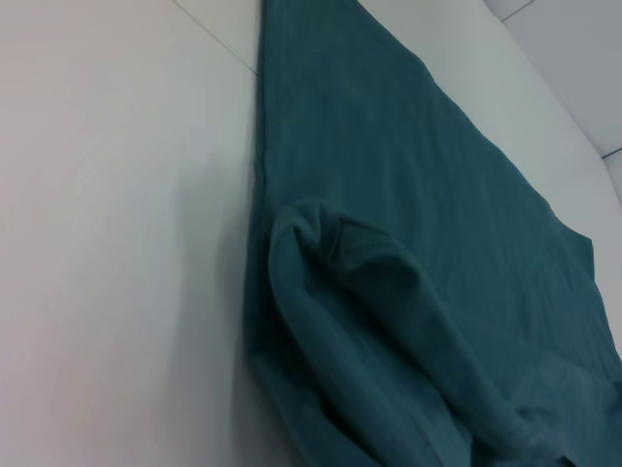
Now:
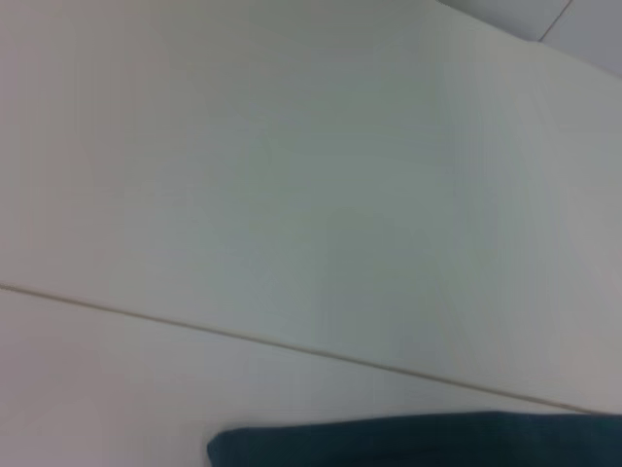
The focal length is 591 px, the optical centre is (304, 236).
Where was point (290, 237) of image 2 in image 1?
[318, 44]
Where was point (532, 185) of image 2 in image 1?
[482, 117]
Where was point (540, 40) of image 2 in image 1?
[502, 21]
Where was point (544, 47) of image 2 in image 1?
[503, 27]
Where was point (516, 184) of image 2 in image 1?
[473, 109]
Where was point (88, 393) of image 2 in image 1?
[162, 61]
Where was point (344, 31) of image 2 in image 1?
out of view
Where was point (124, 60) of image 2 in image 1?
out of view
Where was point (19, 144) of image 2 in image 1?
out of view
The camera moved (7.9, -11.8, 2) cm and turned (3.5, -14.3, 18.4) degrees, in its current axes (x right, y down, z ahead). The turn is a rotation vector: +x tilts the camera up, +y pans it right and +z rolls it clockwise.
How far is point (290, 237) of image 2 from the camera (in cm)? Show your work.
In image 1: (318, 44)
Lens distortion: small
With the camera's turn undone = (318, 44) rotated by (-3.5, 14.3, -18.4) degrees = (408, 60)
Shift in y = 60 - 237 = -177 px
Pixels from centre = 60 - 236 = -176 px
Depth = (focal length · move down - pixels from centre · move ahead) / shift = (591 · (-11.8) - (-176) · 2) / (-177) = (-6973.8 - (-352)) / (-177) = -6621.8 / (-177) = 37.4 cm
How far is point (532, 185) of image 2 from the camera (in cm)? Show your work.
In image 1: (482, 117)
Lens distortion: small
With the camera's turn undone = (482, 117) rotated by (-3.5, 14.3, -18.4) degrees = (605, 64)
Shift in y = 64 - 185 = -121 px
Pixels from centre = 64 - 236 = -172 px
Depth = (focal length · move down - pixels from centre · move ahead) / shift = (591 · (-11.8) - (-172) · 2) / (-121) = (-6973.8 - (-344)) / (-121) = -6629.8 / (-121) = 54.8 cm
